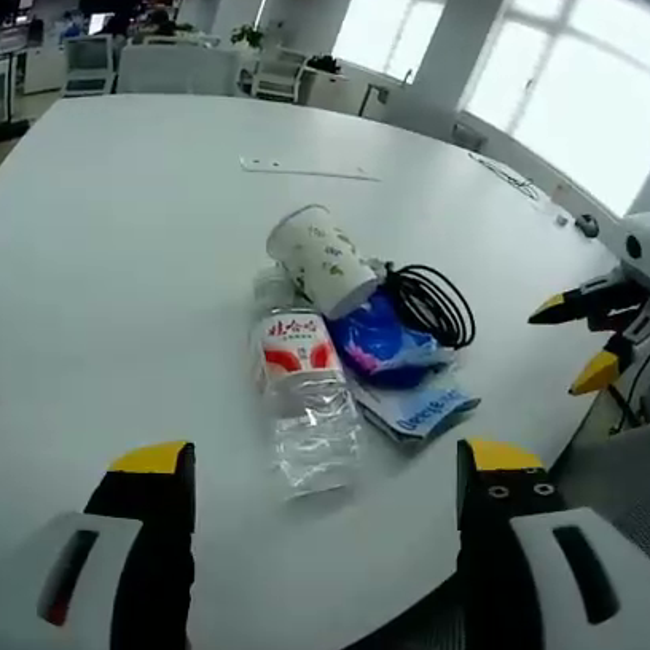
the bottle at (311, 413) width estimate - 2.1 in
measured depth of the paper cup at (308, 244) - 10.2 in
